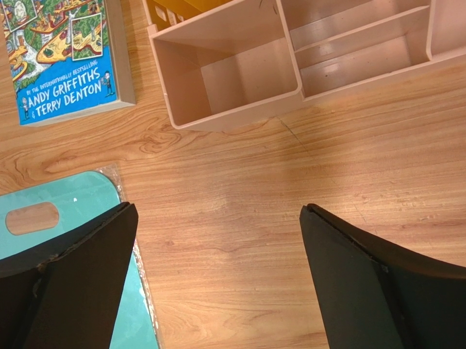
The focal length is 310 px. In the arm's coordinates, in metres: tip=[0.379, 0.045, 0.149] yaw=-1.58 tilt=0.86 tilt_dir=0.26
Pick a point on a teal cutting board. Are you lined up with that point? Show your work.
Teal cutting board: pixel (82, 194)
Spot straight below the gripper: (262, 183)
Gap right in the image ≈ -0.195 m
Gap up in the image ≈ -0.017 m
Image right, in the arm's axes = (cos(yaw), sin(yaw)) = (cos(-1.58), sin(-1.58)) = (-0.009, -1.000)
Image up, in the arm's axes = (-sin(yaw), cos(yaw)) = (1.000, -0.009)
Move = gap right × image right + gap up × image up = -0.195 × (-0.009, -1.000) + (-0.017) × (1.000, -0.009) = (-0.015, 0.195) m
New position = tip + move = (0.379, 0.045) + (-0.015, 0.195) = (0.364, 0.240) m
Length of the move = √((-0.015)² + 0.195²) = 0.196 m
Lined up (within 0.02 m)? 0.196 ≥ 0.02, so no
